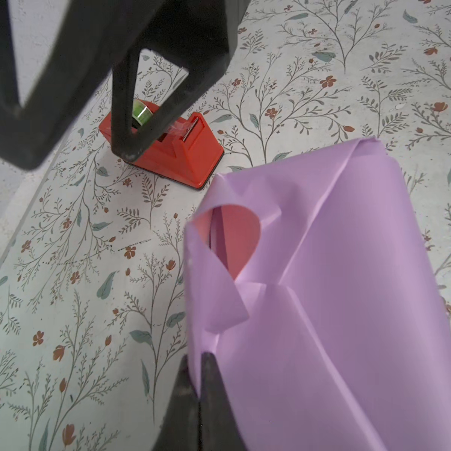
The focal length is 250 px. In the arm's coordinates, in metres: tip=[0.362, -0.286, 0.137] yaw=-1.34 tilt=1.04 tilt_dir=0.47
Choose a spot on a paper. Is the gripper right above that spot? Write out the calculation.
Paper: pixel (330, 273)
Where the gripper would land: (267, 371)
Gap right in the picture ≈ 0.050 m
Gap up in the picture ≈ 0.030 m
Picture right, in the arm's axes = (cos(yaw), sin(yaw)) = (cos(-1.34), sin(-1.34)) = (0.229, -0.973)
Picture up, in the arm's axes = (-sin(yaw), cos(yaw)) = (0.973, 0.229)
Move = gap right × picture right + gap up × picture up = 0.050 × (0.229, -0.973) + 0.030 × (0.973, 0.229) = (0.041, -0.042) m
New position = tip + move = (0.362, -0.286) + (0.041, -0.042) = (0.403, -0.328) m
Length of the move = √(0.041² + (-0.042)²) = 0.059 m
Lined up (within 0.02 m)? 0.059 ≥ 0.02, so no
